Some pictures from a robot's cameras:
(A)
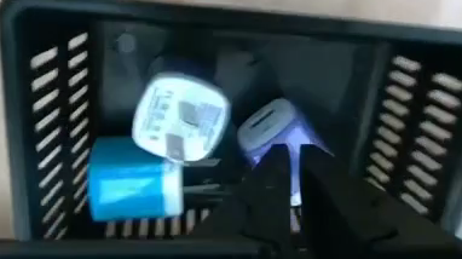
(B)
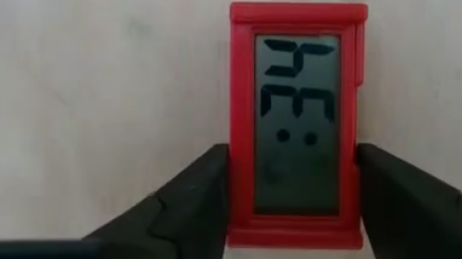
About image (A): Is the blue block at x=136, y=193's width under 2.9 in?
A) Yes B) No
A)
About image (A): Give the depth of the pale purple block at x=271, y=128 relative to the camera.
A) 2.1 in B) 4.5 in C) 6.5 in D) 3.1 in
C)
